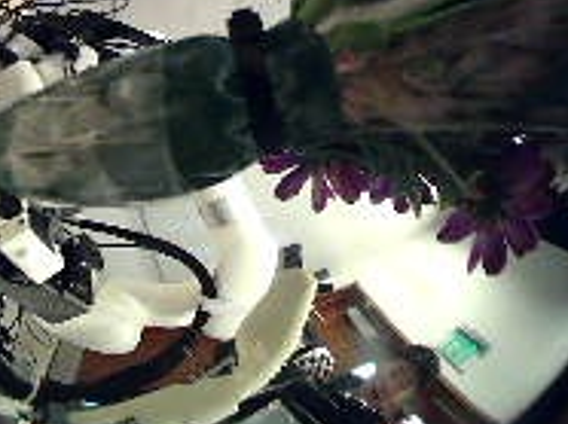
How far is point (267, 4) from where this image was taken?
80.0cm

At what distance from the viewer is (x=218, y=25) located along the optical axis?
2.580 feet

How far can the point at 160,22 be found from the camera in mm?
686

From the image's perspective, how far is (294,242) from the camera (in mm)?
1293

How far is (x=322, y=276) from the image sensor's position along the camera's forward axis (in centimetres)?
145.8

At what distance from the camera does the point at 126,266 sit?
1.274 metres

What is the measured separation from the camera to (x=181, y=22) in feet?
2.364

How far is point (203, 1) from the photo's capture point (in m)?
0.697
